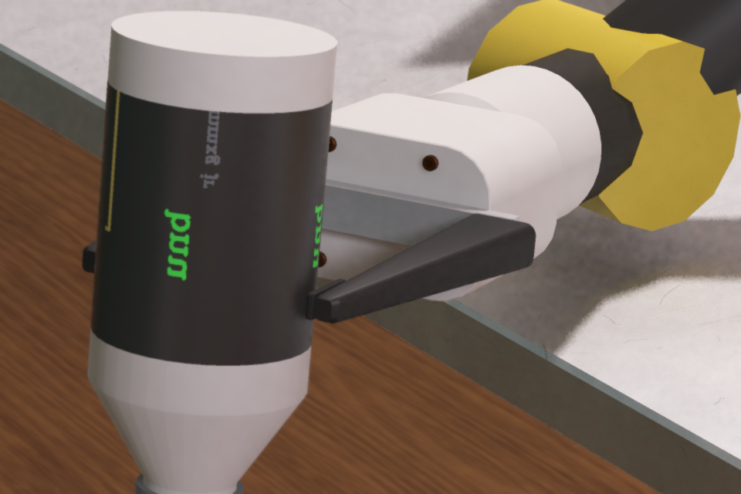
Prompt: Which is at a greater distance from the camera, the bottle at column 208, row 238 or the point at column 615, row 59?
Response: point at column 615, row 59

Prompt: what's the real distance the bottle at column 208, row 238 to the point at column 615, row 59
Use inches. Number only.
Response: 12.0

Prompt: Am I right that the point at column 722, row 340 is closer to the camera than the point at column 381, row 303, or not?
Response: No

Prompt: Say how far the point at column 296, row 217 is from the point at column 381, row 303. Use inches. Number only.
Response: 1.7

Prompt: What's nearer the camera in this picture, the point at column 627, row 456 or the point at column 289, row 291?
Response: point at column 289, row 291

